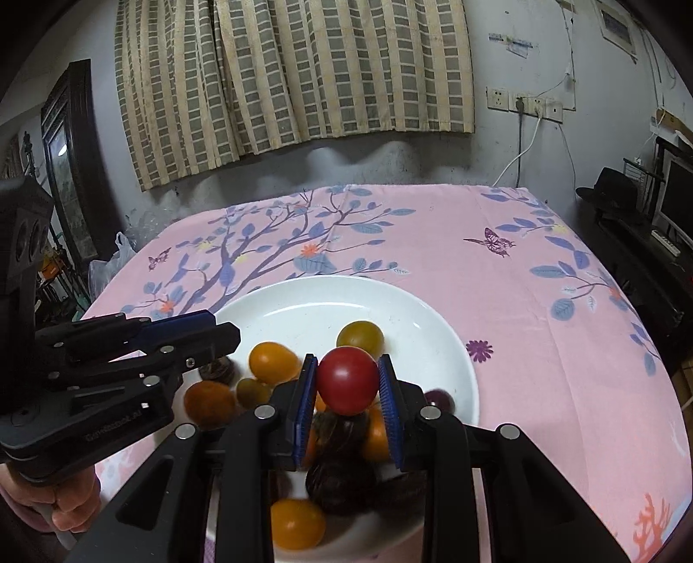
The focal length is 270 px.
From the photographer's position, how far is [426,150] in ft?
2.702

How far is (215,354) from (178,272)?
0.349 m

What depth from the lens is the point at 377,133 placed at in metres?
0.807

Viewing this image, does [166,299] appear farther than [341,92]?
No

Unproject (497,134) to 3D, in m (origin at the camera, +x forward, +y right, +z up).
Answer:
(0.725, 0.543, 0.585)

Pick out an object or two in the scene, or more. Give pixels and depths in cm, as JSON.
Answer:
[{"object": "white plate", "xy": [304, 302], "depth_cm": 27.1}, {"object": "red tomato", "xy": [348, 380], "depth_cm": 10.6}]

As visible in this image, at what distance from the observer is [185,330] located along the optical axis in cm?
14.3

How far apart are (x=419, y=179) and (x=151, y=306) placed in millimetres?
919

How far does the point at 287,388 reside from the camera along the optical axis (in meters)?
0.095

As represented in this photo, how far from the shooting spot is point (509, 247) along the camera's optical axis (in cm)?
31.7

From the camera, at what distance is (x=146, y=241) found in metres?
0.927

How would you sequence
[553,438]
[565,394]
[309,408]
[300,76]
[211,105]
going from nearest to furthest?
[309,408] < [553,438] < [565,394] < [211,105] < [300,76]

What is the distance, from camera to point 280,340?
0.250 meters

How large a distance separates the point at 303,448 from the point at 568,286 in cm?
31.5

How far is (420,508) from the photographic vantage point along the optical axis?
10.4 centimetres

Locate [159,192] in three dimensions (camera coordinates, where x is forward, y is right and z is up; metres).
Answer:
(1.016, -0.947, 0.517)

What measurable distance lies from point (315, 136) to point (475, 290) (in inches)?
31.99

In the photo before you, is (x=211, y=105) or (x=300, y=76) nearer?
(x=211, y=105)
